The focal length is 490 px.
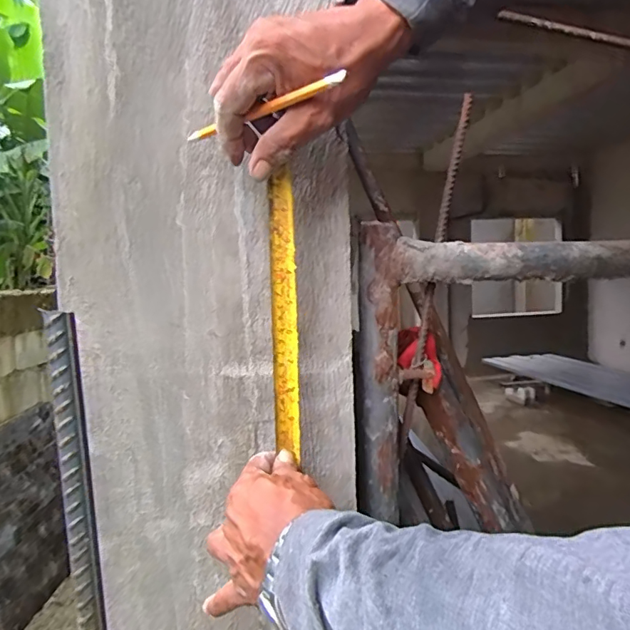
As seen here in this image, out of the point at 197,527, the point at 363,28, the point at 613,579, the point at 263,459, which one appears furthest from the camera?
the point at 197,527

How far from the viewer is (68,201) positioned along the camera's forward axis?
0.414 metres

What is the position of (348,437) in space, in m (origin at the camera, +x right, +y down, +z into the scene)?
(0.032, 0.117, 0.468)

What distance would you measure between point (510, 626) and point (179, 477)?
35.0 cm

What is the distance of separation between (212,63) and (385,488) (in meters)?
0.452

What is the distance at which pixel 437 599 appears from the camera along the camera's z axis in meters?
0.181

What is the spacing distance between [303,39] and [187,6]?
0.514 ft

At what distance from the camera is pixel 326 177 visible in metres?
0.449

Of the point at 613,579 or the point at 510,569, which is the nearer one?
the point at 613,579

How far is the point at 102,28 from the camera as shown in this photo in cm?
41.1

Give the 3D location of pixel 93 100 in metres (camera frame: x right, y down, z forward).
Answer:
(-0.187, -0.182, 0.412)

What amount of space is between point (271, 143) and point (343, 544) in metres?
0.273

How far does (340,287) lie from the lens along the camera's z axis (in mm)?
457

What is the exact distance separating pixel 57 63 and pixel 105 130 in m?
0.064

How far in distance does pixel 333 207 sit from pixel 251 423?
21.4 centimetres

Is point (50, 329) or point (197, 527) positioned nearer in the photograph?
point (50, 329)

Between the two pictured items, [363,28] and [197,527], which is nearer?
[363,28]

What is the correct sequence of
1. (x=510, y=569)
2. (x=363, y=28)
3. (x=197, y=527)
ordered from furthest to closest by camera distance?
(x=197, y=527) > (x=363, y=28) > (x=510, y=569)

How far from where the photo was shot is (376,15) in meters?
0.342

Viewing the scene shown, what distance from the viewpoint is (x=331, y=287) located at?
45.6 cm

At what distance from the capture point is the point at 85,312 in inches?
16.50

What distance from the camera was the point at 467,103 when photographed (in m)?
0.557

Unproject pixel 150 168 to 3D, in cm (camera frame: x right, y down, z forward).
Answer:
(-14.3, -12.7, 42.4)
